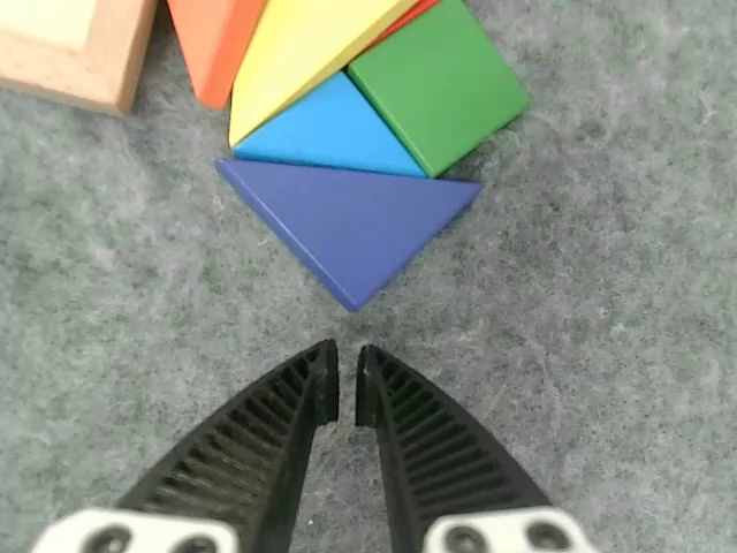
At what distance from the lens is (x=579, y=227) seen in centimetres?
14.9

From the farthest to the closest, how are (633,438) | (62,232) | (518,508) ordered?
(633,438) → (62,232) → (518,508)

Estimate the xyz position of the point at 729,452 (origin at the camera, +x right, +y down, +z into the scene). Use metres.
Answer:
(0.110, 0.055, 0.157)

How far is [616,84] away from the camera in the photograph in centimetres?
15.4

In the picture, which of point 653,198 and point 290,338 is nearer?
point 290,338

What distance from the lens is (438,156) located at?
132mm

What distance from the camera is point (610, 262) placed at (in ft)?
0.496

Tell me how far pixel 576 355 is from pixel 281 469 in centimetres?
9.6

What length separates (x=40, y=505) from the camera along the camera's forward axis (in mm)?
119

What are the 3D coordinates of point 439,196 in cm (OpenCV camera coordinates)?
(1.9, -1.8, 12.9)

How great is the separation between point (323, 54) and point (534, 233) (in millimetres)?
74

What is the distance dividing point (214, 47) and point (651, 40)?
0.417ft

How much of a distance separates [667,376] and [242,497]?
0.130 m

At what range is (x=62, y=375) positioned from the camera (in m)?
0.121

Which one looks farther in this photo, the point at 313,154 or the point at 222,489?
the point at 313,154

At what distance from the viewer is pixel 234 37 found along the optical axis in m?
0.114

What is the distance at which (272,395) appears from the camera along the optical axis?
0.337 ft

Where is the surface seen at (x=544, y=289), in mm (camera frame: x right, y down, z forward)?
(51, 5, 146)

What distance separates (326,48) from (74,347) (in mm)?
89

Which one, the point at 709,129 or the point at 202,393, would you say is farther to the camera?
the point at 709,129

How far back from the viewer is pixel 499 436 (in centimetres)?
14.1

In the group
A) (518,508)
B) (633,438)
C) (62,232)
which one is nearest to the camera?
(518,508)

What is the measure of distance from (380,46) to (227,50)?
0.126ft
